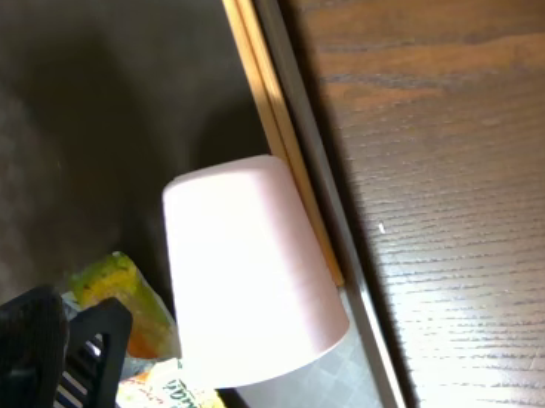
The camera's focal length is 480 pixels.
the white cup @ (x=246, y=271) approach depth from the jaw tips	8.3 centimeters
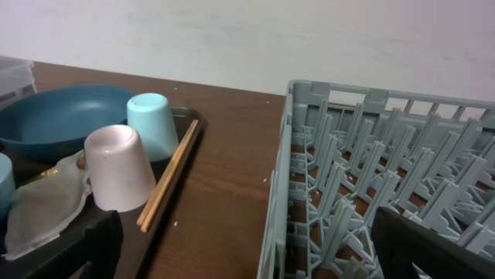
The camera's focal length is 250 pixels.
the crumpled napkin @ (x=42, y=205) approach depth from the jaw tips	14.6 centimeters
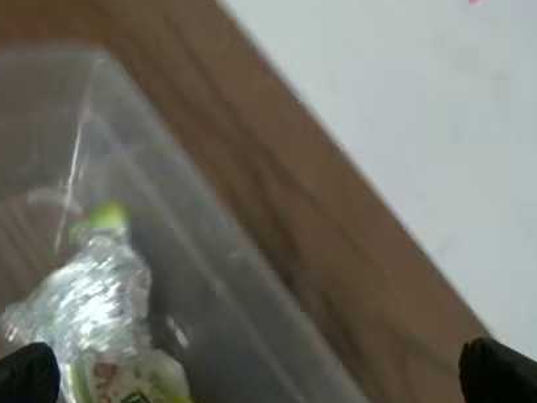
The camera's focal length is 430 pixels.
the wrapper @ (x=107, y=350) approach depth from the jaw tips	9.0 centimeters
